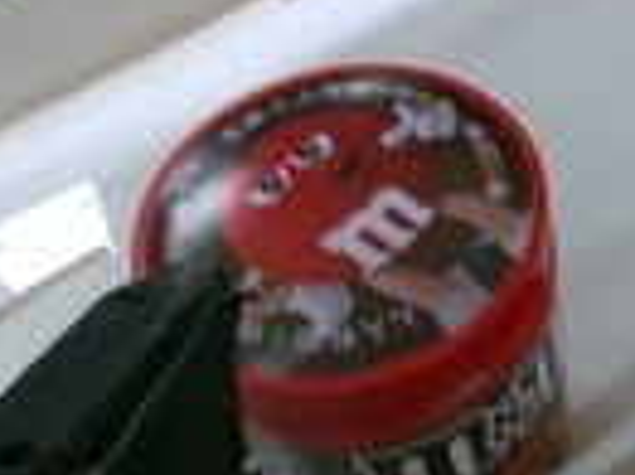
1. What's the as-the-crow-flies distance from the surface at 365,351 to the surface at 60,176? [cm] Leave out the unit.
17.6
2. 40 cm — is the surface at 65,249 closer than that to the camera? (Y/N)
Y
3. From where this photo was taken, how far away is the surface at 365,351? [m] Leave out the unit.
0.147
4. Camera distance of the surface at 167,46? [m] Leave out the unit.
0.329
